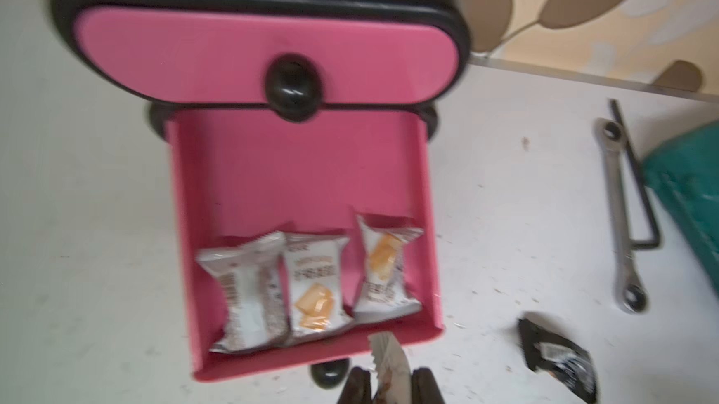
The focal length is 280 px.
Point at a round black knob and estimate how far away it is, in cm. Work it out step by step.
Location: (292, 83)
Edge pixels: (265, 95), (320, 81)
Span in pixels = sqrt((320 - 265)^2 + (95 - 81)^2) = 57 px
Real span ≈ 2.7 cm
Depth = focal length * real span / span in pixels = 280 * 2.7 / 57 = 13.3 cm
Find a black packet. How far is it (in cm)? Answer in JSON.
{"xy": [553, 354], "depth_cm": 24.5}
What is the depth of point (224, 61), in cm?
13.6
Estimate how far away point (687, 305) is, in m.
0.315
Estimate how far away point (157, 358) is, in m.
0.228
